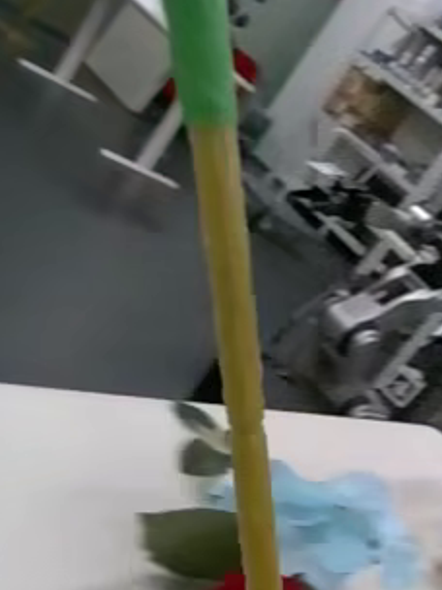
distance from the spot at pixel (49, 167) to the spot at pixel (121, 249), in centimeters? 63.6 centimeters.
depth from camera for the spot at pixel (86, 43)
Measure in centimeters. 545.9 centimeters.
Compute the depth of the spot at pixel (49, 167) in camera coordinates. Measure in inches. 149.7 inches.
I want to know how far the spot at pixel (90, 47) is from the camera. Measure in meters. 5.802 meters.
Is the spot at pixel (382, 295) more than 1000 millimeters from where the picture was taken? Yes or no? Yes.
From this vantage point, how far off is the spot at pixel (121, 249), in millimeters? 3466 millimeters.
